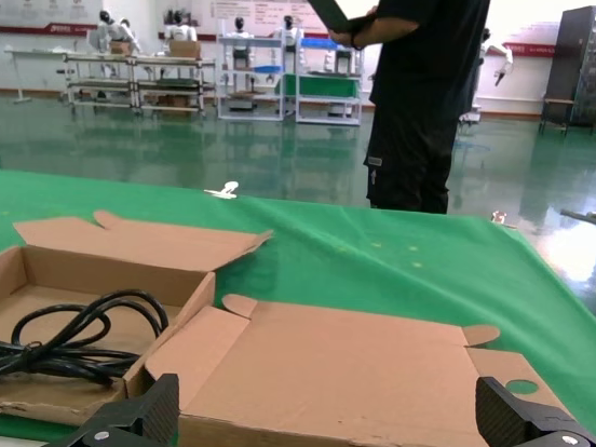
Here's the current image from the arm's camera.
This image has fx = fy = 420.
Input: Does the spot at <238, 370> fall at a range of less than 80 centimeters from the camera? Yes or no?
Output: yes
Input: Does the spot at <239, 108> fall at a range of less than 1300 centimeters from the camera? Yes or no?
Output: yes
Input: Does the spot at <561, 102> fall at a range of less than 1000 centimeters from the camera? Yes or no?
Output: yes
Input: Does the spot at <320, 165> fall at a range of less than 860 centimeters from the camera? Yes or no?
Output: yes
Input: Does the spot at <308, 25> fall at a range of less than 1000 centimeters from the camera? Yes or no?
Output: yes
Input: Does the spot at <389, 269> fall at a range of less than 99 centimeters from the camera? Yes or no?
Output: yes
